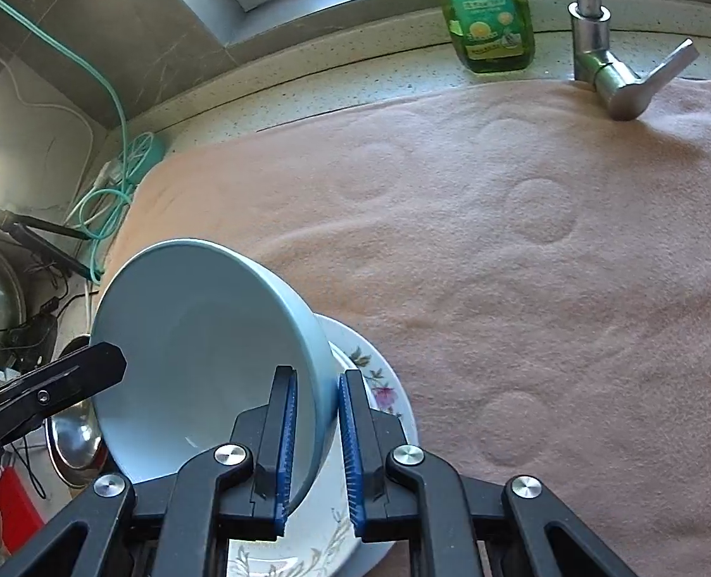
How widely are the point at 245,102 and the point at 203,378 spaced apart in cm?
49.7

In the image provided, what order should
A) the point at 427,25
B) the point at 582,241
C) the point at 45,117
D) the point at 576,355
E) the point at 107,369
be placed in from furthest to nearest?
the point at 45,117, the point at 427,25, the point at 582,241, the point at 576,355, the point at 107,369

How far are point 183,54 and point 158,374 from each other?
0.523m

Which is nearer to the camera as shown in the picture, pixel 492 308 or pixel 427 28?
pixel 492 308

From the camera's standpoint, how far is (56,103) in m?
0.503

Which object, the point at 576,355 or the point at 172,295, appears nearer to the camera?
the point at 172,295

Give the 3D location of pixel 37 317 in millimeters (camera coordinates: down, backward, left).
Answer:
(57, -537, 577)

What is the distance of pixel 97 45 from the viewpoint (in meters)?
0.421

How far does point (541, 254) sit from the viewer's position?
239 mm

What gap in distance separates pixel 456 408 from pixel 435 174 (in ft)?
0.577

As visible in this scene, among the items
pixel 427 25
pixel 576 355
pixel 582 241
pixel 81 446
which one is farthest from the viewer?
pixel 427 25

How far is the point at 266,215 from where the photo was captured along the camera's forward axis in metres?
0.350

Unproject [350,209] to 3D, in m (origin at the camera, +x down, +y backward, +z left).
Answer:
(-0.065, -0.316, 0.004)

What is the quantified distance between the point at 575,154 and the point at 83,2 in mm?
636

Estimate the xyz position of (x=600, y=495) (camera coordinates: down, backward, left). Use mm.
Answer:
(119, -171, -147)

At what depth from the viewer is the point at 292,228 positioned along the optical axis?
331 millimetres

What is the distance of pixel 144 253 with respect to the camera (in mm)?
127

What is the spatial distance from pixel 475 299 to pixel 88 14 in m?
0.625

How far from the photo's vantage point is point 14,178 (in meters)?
0.450

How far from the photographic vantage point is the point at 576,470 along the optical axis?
7.22 inches

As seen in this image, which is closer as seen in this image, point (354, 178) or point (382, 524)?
point (382, 524)

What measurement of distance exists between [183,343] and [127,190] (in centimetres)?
51.6

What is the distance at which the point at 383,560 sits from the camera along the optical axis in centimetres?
20.4
